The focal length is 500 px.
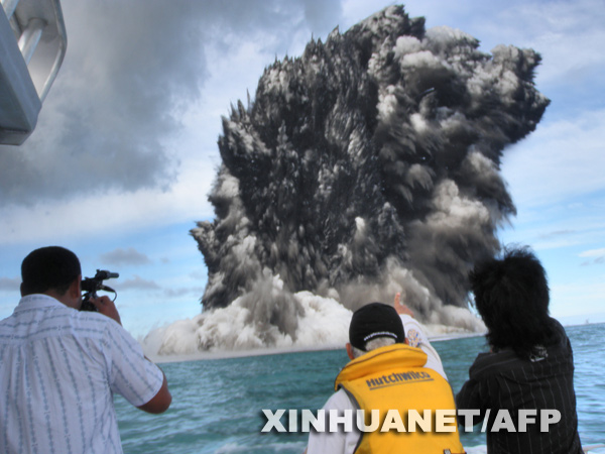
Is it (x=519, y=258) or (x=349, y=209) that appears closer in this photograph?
(x=519, y=258)

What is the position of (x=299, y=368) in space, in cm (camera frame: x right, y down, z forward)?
(-10, 585, 2052)

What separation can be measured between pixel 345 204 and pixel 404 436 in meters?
38.3

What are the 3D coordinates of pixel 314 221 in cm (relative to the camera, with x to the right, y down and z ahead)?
(91, -44, 3900)

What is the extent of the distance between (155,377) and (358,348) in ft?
2.33

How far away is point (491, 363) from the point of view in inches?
72.2

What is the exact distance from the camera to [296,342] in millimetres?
33906

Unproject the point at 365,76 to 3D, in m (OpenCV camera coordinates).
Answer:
(5.12, -12.25, 40.38)

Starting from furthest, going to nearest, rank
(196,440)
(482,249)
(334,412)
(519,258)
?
(482,249) > (196,440) > (519,258) > (334,412)

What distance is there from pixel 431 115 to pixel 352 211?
9.82 m

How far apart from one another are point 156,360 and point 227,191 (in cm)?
1358

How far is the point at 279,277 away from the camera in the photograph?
37094mm

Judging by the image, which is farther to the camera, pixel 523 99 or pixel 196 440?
pixel 523 99

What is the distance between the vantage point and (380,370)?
1543 millimetres

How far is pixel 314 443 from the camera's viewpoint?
1.50 m

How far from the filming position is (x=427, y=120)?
39.4 m

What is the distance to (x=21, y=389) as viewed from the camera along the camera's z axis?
5.27 feet

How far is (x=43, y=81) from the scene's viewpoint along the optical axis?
2.41 metres

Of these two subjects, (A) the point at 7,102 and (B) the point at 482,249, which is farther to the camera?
(B) the point at 482,249

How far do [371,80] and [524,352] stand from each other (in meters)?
40.8

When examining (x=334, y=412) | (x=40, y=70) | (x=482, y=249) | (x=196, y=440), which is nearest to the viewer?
(x=334, y=412)

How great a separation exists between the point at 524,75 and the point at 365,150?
15.8 metres

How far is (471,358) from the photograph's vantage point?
19.0 meters
